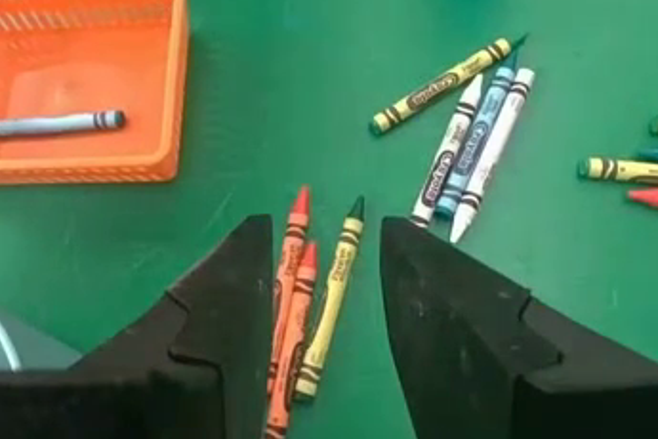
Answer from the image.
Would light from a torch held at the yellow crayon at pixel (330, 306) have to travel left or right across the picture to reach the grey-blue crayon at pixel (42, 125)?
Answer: left
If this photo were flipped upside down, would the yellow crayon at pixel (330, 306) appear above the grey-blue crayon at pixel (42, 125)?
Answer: yes
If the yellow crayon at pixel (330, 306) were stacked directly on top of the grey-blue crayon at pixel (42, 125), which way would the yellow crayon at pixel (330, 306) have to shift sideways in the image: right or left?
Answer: left
